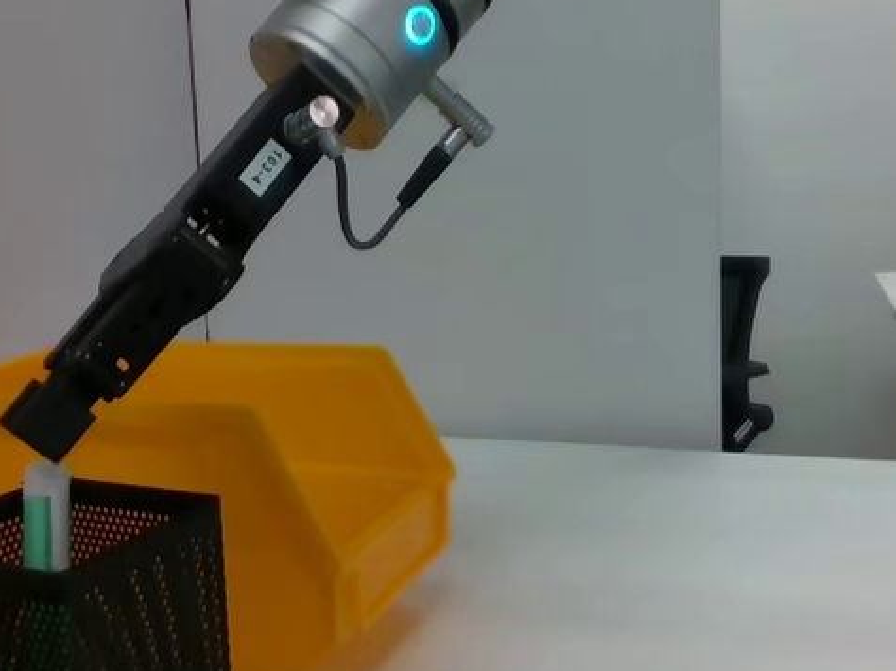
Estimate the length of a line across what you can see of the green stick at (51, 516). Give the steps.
Real size ≈ 1.4 cm
Opposite edges: (23, 516), (70, 516)
Size in the image = 70 - 23 = 47 px
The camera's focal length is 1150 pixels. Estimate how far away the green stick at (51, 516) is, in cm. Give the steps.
Distance = focal length · real size / size in the image = 1150 · 1.4 / 47 = 34.3 cm
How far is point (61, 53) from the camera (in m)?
0.750
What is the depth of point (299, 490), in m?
0.439
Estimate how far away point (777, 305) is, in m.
2.533
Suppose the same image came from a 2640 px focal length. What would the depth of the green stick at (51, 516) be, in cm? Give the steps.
Distance = focal length · real size / size in the image = 2640 · 1.4 / 47 = 78.6 cm
